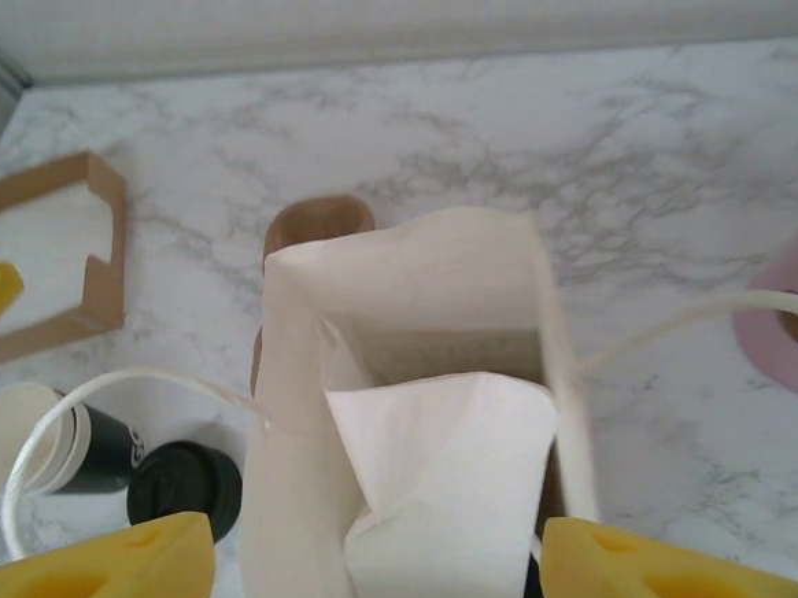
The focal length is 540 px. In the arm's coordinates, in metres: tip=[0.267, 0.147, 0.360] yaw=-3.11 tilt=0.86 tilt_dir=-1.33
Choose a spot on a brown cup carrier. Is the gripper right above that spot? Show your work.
Brown cup carrier: pixel (321, 218)
Going straight down, the gripper lands at: (473, 558)
Error right in the image: about -0.133 m
Error up in the image: about 0.299 m
Image right, in the arm's axes = (cos(yaw), sin(yaw)) = (cos(-3.11), sin(-3.11)) = (-1.000, -0.032)
Image up, in the arm's axes = (-sin(yaw), cos(yaw)) = (0.032, -1.000)
Move = error right * image right + error up * image up = -0.133 * (-1.000, -0.032) + 0.299 * (0.032, -1.000) = (0.143, -0.295) m
Target = tip + move = (0.267, 0.147) + (0.143, -0.295) = (0.410, -0.148) m
Length of the move = sqrt(0.143^2 + (-0.295)^2) = 0.328 m
Lined up (within 0.02 m)? 0.328 >= 0.02, so no
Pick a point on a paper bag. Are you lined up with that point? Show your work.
Paper bag: pixel (443, 295)
Going straight down, the gripper lands at: (473, 558)
Error right in the image: about -0.003 m
Error up in the image: about 0.120 m
Image right, in the arm's axes = (cos(yaw), sin(yaw)) = (cos(-3.11), sin(-3.11)) = (-1.000, -0.032)
Image up, in the arm's axes = (-sin(yaw), cos(yaw)) = (0.032, -1.000)
Move = error right * image right + error up * image up = -0.003 * (-1.000, -0.032) + 0.120 * (0.032, -1.000) = (0.007, -0.120) m
Target = tip + move = (0.267, 0.147) + (0.007, -0.120) = (0.274, 0.027) m
Length of the move = sqrt(0.007^2 + (-0.120)^2) = 0.120 m
Lined up (within 0.02 m)? 0.120 >= 0.02, so no
